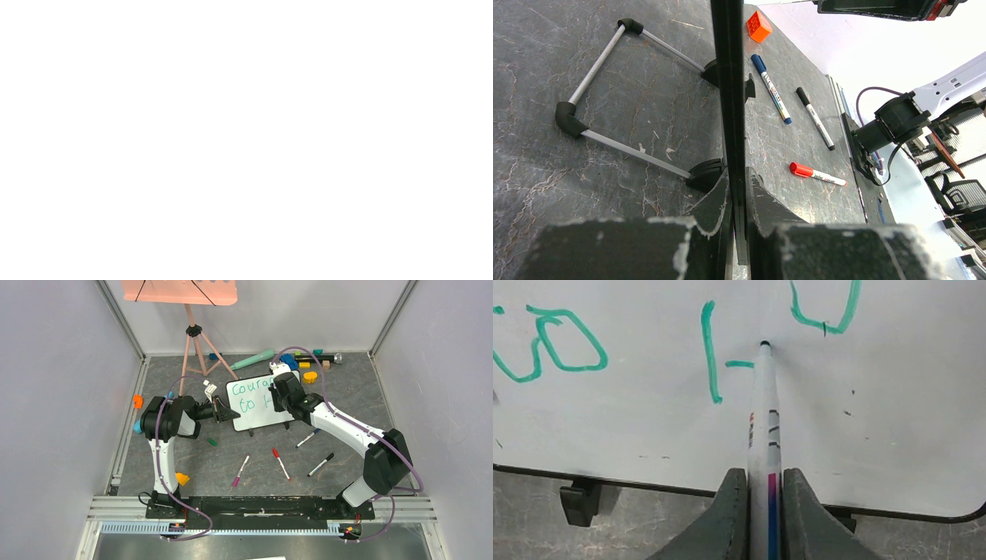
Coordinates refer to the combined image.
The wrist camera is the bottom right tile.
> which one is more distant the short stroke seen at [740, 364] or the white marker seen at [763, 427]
I'd go with the short stroke.
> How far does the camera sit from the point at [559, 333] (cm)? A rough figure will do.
About 20 centimetres.
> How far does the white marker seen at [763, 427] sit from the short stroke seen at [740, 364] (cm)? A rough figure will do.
It comes to 5 centimetres.
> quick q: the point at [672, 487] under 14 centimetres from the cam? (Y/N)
N
